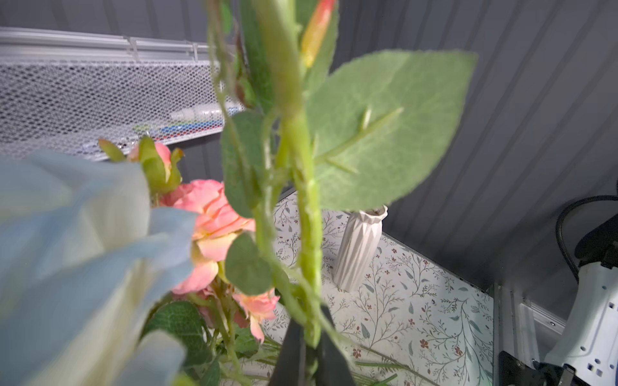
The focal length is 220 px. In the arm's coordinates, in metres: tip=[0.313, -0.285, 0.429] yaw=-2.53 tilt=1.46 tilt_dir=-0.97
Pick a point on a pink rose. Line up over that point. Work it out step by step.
Pink rose: pixel (198, 196)
Spot straight below the gripper: (307, 318)
Error right in the image ≈ -0.065 m
Error up in the image ≈ 0.053 m
Image right, in the arm's axes = (cos(yaw), sin(yaw)) = (cos(-2.53), sin(-2.53)) = (-0.819, -0.574)
Image up, in the arm's axes = (-sin(yaw), cos(yaw)) = (0.574, -0.819)
Move = error right · image right + error up · image up = -0.065 · (-0.819, -0.574) + 0.053 · (0.574, -0.819) = (0.084, -0.006) m
Goal = tip + move = (0.313, -0.285) + (0.084, -0.006) = (0.397, -0.291) m
Length of the move = √(0.084² + (-0.006)²) = 0.084 m
Lined up before the move (within 0.02 m)? 0.084 ≥ 0.02, so no
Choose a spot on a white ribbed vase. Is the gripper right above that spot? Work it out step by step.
White ribbed vase: pixel (363, 228)
Spot straight below the gripper: (307, 318)
Error right in the image ≈ 0.141 m
Error up in the image ≈ 0.297 m
Image right, in the arm's axes = (cos(yaw), sin(yaw)) = (cos(-2.53), sin(-2.53)) = (-0.819, -0.574)
Image up, in the arm's axes = (-sin(yaw), cos(yaw)) = (0.574, -0.819)
Move = error right · image right + error up · image up = 0.141 · (-0.819, -0.574) + 0.297 · (0.574, -0.819) = (0.055, -0.324) m
Goal = tip + move = (0.313, -0.285) + (0.055, -0.324) = (0.368, -0.609) m
Length of the move = √(0.055² + (-0.324)²) = 0.329 m
Lined up (within 0.02 m)? 0.329 ≥ 0.02, so no
